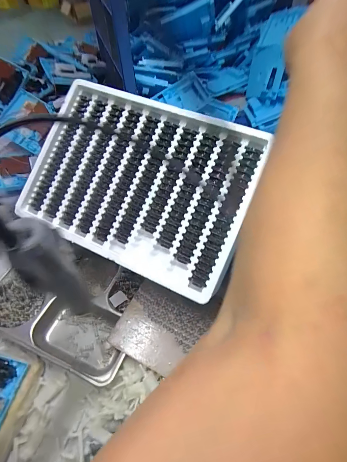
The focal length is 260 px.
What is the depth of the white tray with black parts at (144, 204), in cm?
41.3
